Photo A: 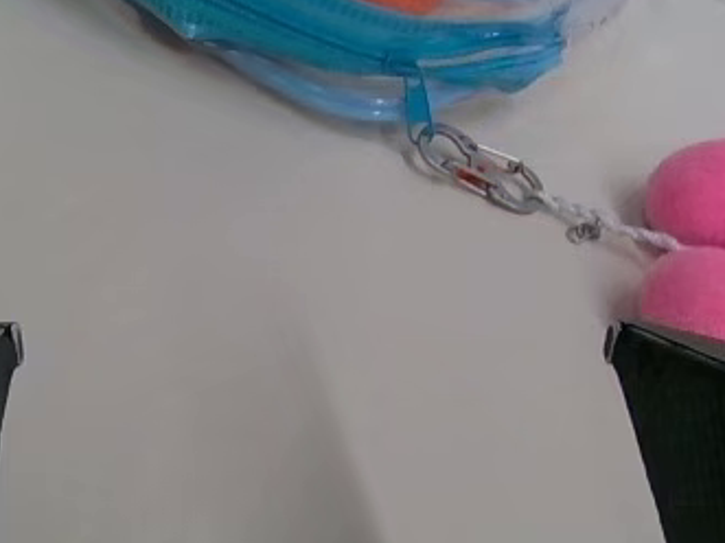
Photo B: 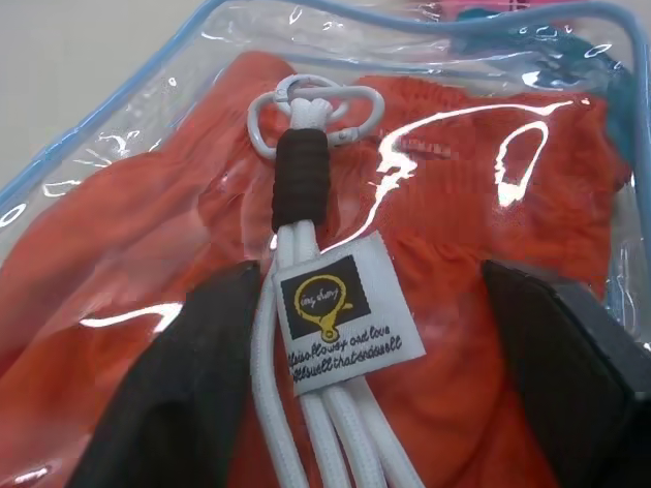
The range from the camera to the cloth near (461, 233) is 10.8 cm.
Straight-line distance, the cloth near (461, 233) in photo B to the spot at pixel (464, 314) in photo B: 2.4 cm.
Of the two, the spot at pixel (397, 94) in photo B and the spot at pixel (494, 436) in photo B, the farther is the spot at pixel (397, 94) in photo B.
